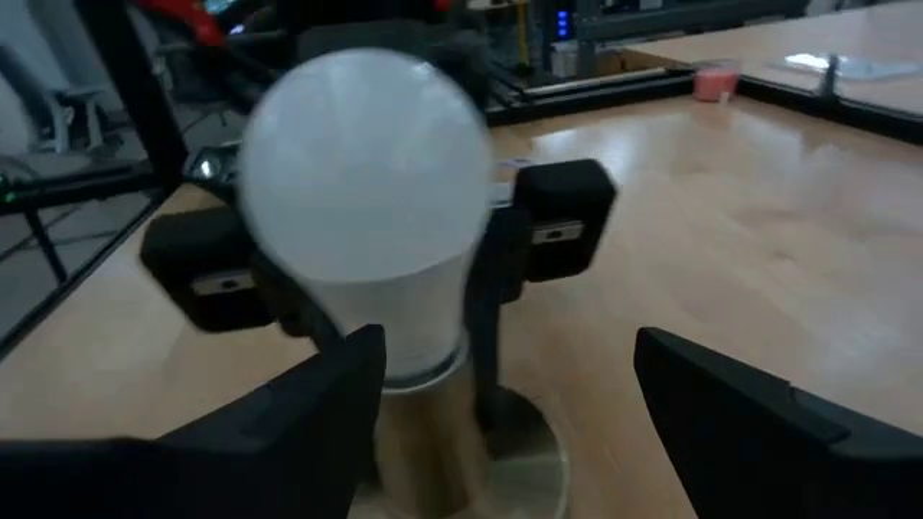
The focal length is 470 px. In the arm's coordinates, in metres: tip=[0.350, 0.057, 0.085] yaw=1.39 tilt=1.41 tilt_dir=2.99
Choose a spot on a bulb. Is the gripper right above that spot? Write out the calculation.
Bulb: at (359, 202)
Where the gripper would land: below the picture
Offset right in the picture: about -0.028 m
Offset up in the picture: about 0.009 m
Picture right, in the arm's axes = (cos(yaw), sin(yaw)) = (cos(1.39), sin(1.39)) = (0.180, 0.984)
Picture up, in the arm's axes = (-sin(yaw), cos(yaw)) = (-0.984, 0.180)
Move = offset right * picture right + offset up * picture up = -0.028 * (0.180, 0.984) + 0.009 * (-0.984, 0.180) = (-0.014, -0.026) m
New position = tip + move = (0.350, 0.057) + (-0.014, -0.026) = (0.336, 0.031) m
Distance to move = sqrt((-0.014)^2 + (-0.026)^2) = 0.030 m
Lined up (within 0.02 m)? 0.030 >= 0.02, so no
